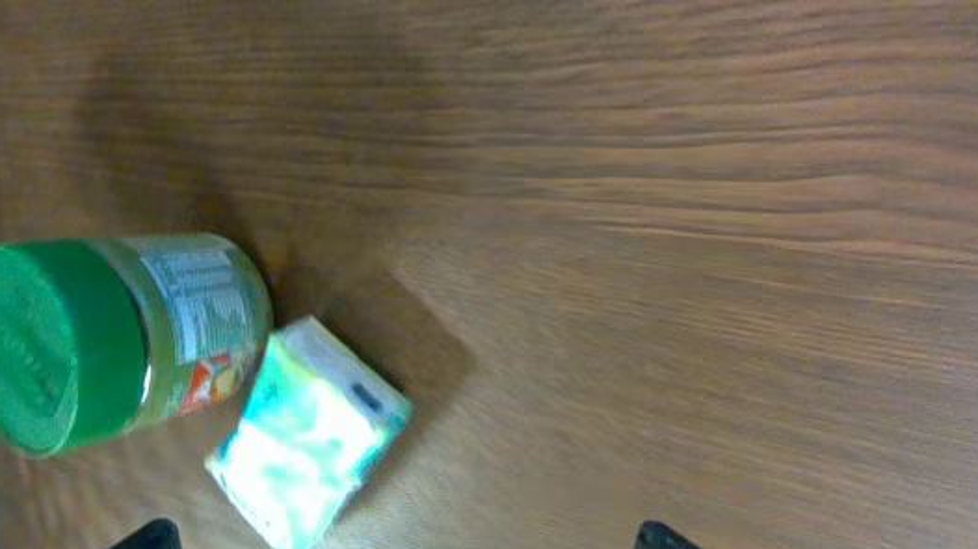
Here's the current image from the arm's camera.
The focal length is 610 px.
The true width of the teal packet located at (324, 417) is 5cm.
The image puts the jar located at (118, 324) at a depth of 18cm.
